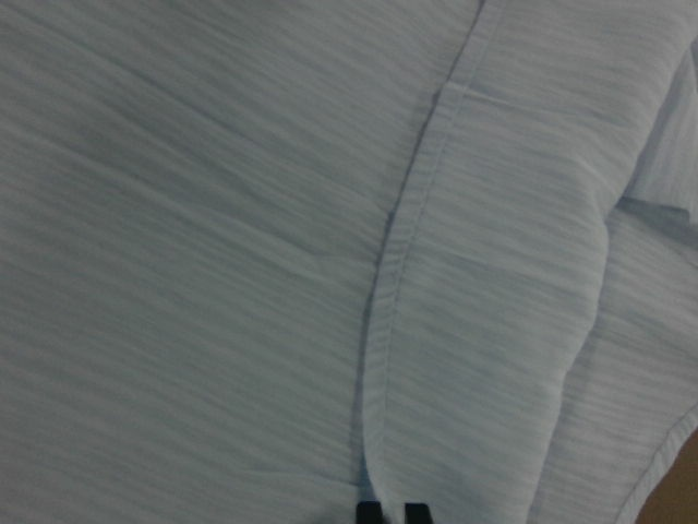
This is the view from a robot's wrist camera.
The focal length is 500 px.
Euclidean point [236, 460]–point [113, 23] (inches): 6
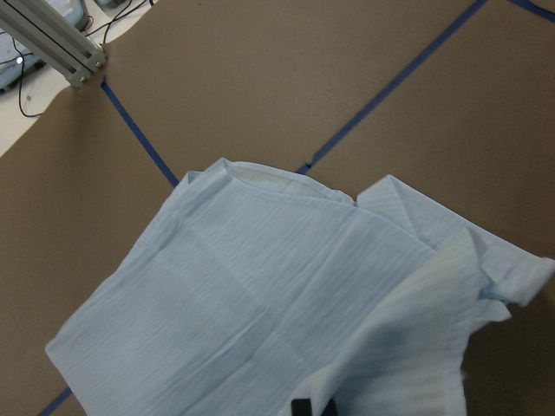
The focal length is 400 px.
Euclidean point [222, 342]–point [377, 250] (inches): 7
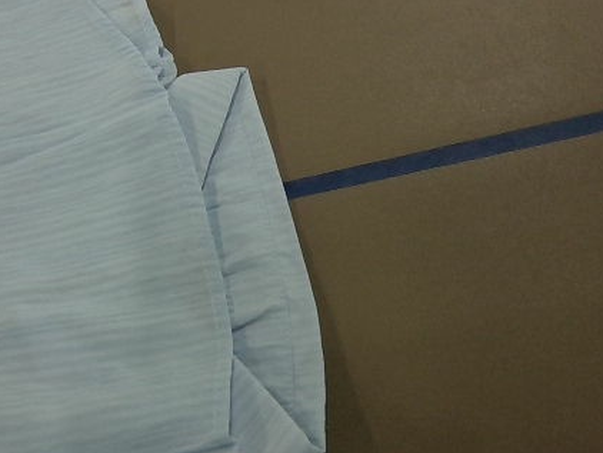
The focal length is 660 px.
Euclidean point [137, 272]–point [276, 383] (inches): 3
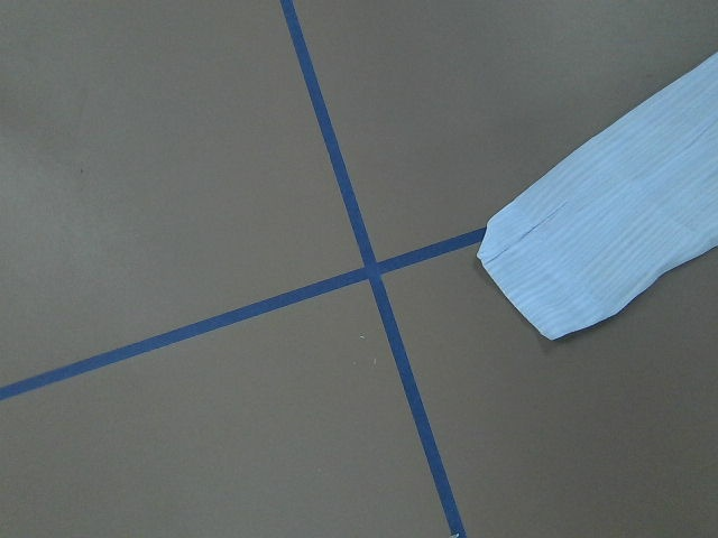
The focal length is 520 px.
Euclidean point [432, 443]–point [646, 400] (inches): 6
